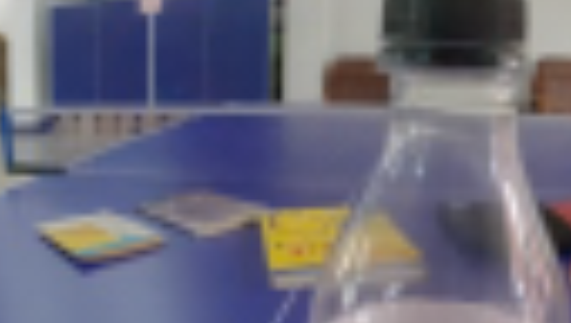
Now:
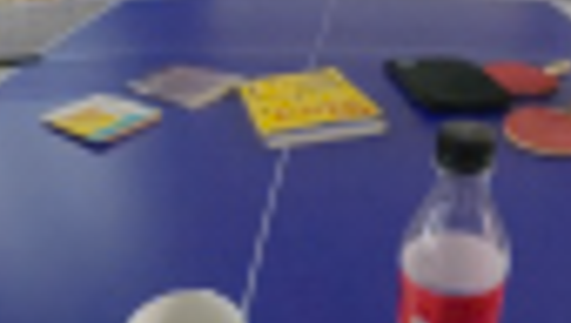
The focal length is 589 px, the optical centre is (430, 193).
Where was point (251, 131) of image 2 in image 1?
[263, 267]
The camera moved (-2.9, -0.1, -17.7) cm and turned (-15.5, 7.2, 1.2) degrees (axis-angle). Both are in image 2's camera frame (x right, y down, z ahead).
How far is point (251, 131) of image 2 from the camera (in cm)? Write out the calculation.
In image 1: (263, 267)
Lens distortion: too large to triangulate
Estimated depth ≈ 87.7 cm
